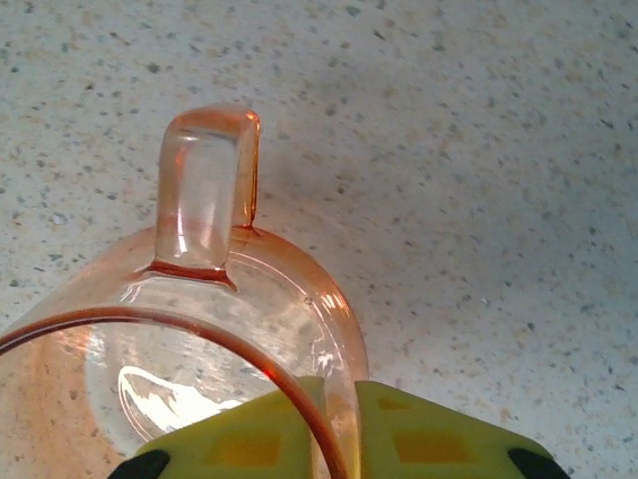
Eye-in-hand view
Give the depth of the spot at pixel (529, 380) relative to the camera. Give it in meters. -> 0.160 m
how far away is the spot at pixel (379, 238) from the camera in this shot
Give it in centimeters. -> 15.6 cm
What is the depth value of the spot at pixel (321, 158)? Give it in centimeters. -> 15.4 cm
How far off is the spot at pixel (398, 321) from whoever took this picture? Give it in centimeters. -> 15.9 cm
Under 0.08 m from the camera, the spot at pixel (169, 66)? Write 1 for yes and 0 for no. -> 0
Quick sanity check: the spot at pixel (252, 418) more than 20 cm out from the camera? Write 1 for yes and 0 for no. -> 0
